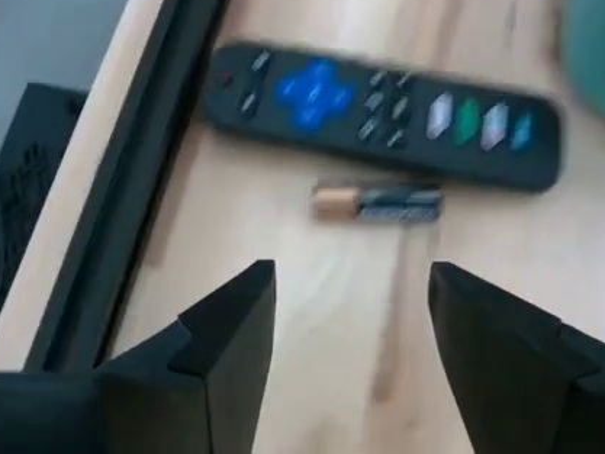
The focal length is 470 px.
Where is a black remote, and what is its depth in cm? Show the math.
Pixel: (385, 115)
Edge pixels: (207, 81), (562, 151)
Size in pixels = √((562 - 207)² + (151 - 81)²) = 362 px
Real size ≈ 13.5 cm
Distance = focal length · real size / size in pixels = 470 · 13.5 / 362 = 17.5 cm
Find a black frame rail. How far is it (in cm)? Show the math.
Pixel: (126, 190)
Edge pixels: (110, 141), (171, 163)
Size in pixels = √((171 - 110)² + (163 - 141)²) = 65 px
Real size ≈ 2.3 cm
Distance = focal length · real size / size in pixels = 470 · 2.3 / 65 = 16.6 cm
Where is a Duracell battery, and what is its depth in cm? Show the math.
Pixel: (401, 202)
Edge pixels: (312, 200), (441, 203)
Size in pixels = √((441 - 312)² + (203 - 200)²) = 129 px
Real size ≈ 4.8 cm
Distance = focal length · real size / size in pixels = 470 · 4.8 / 129 = 17.5 cm
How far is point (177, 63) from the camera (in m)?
0.18
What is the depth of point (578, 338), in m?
0.07
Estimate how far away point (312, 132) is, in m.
0.17
